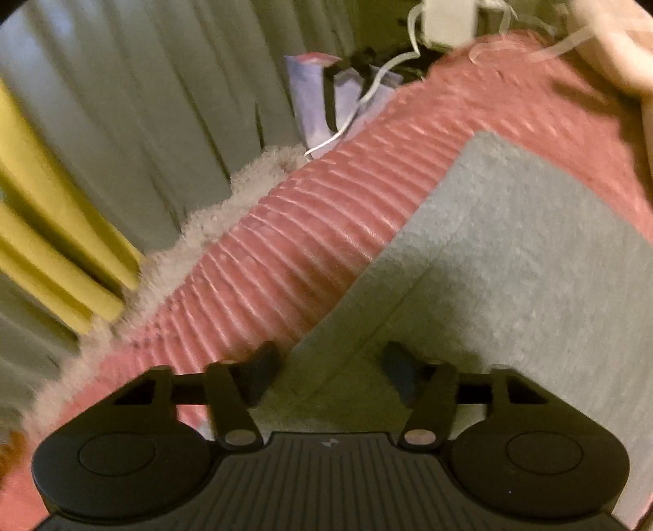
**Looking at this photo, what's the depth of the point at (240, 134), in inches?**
The depth is 33.0 in.

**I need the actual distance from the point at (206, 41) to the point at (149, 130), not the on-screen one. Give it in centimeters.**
~28.8 cm

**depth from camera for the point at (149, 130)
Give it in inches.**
Approximately 24.1 in.

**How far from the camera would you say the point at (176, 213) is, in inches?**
The depth is 32.3 in.

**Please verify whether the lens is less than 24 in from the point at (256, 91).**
Nope

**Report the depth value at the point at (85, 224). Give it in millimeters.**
Its depth is about 589 mm.

